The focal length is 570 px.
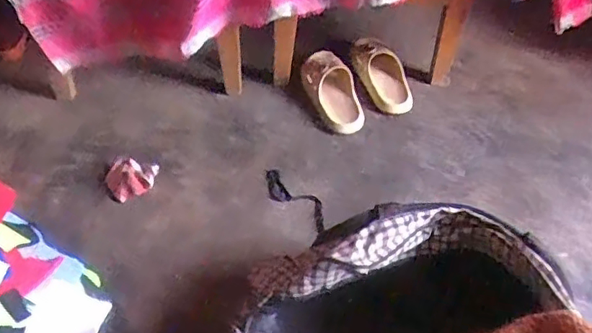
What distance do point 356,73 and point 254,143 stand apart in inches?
10.39

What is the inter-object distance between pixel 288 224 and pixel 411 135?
0.335 meters

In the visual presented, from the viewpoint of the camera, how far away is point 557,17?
3.390 ft

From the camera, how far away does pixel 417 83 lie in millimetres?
1270

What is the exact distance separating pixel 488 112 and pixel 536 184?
0.571 feet

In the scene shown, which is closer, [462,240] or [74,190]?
[462,240]

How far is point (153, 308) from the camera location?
896 mm

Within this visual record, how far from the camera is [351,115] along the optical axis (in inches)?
44.53

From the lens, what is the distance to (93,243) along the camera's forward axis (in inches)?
39.21

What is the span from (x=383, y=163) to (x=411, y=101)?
0.156 metres

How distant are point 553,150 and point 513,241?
0.446 m

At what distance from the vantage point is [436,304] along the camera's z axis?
84.1cm

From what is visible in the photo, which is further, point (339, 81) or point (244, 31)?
point (339, 81)

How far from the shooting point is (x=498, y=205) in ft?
3.478

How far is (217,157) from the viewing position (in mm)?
1091

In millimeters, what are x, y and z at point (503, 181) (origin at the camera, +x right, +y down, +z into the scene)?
(398, 28, 1087)

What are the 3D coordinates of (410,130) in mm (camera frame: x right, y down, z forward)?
(239, -76, 1181)

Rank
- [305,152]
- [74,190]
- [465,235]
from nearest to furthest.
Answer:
[465,235], [74,190], [305,152]

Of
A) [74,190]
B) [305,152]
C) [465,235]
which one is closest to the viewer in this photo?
[465,235]

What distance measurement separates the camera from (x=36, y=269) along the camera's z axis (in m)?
0.454

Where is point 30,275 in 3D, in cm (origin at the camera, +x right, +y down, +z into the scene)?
(-20.4, 8.4, 44.6)

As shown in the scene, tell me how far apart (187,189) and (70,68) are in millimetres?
325

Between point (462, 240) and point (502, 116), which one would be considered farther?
point (502, 116)
